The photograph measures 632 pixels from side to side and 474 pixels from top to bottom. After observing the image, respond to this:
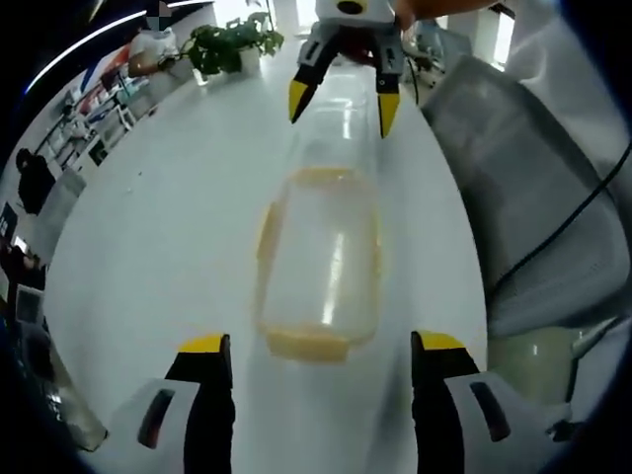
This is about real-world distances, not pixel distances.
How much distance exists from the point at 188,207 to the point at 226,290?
142mm

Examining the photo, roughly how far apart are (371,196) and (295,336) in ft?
0.539

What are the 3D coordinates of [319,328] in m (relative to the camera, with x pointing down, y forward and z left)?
(0.075, 0.162, 0.002)

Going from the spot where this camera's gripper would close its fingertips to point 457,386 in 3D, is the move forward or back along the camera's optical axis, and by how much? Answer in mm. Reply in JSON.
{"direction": "back", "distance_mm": 73}

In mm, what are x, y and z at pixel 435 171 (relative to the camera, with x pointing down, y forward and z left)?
(-90, 245, -156)

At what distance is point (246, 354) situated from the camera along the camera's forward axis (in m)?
0.152

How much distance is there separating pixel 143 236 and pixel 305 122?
0.319m

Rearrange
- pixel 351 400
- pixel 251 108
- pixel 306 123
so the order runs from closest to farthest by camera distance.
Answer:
pixel 351 400 < pixel 306 123 < pixel 251 108

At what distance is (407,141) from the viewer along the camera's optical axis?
0.280 meters

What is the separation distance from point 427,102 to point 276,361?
0.498m

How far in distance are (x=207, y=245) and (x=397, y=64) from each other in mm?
281

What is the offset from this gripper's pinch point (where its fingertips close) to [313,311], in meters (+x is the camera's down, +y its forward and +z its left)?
(0.012, 0.045, 0.004)

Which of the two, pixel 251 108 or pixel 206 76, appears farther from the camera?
pixel 206 76

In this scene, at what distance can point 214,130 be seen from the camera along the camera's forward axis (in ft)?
1.141

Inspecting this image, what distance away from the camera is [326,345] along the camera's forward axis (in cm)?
15.4

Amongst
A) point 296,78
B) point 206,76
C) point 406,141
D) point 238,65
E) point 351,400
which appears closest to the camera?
point 351,400

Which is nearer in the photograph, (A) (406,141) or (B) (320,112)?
(A) (406,141)

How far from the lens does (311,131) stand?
303 millimetres

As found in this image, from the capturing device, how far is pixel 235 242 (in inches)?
8.21

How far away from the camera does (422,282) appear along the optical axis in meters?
0.174

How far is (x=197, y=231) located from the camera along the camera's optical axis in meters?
0.221

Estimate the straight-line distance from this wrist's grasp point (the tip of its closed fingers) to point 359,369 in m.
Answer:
0.067

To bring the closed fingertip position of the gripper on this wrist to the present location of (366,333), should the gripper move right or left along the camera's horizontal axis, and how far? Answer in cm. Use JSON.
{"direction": "right", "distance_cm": 4.0}

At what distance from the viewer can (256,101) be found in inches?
15.89

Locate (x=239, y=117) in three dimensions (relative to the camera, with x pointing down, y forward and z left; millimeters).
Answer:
(-253, 365, 172)

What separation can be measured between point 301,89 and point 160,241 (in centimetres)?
25.5

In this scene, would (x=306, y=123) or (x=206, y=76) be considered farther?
(x=206, y=76)
